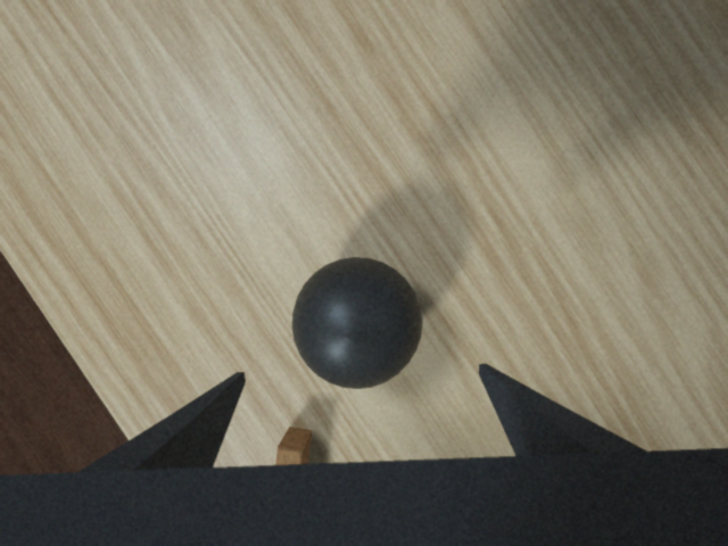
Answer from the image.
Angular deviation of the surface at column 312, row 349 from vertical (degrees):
52°
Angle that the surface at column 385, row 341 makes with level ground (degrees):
26°
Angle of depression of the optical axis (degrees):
85°
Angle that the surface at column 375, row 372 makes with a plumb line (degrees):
49°
